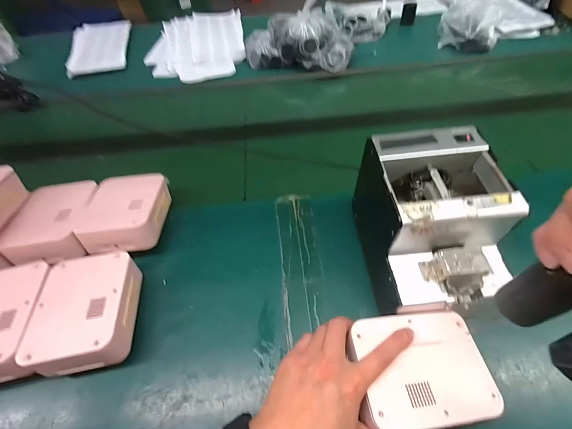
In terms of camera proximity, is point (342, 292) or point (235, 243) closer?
point (342, 292)

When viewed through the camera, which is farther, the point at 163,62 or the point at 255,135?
the point at 163,62

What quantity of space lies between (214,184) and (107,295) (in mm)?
262

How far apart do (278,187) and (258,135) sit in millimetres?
115

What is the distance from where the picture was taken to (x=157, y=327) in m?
0.38

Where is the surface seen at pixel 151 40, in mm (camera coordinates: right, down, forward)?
(-397, -515, 886)

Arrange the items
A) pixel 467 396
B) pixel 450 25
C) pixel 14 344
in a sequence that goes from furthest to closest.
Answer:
pixel 450 25 > pixel 14 344 > pixel 467 396

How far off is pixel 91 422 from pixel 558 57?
120.9cm

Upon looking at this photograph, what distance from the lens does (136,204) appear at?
424 millimetres

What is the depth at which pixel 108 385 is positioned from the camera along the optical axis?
1.131ft

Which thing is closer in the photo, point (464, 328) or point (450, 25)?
point (464, 328)

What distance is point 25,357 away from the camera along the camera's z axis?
1.000ft

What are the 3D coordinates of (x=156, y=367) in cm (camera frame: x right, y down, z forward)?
(-15.2, 18.0, 35.2)

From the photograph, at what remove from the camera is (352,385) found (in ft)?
0.85

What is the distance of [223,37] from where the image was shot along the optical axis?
2.853 feet

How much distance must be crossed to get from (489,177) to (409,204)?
109mm

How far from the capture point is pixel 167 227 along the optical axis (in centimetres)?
46.3

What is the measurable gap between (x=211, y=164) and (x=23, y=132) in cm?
56.6

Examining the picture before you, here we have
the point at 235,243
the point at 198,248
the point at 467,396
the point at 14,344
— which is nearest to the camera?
the point at 467,396

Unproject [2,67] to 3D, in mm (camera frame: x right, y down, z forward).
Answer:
(-779, -403, 822)

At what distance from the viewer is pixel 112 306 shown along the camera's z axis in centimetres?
34.0

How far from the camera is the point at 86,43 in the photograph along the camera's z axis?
0.86 m

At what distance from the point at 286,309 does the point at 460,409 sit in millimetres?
202
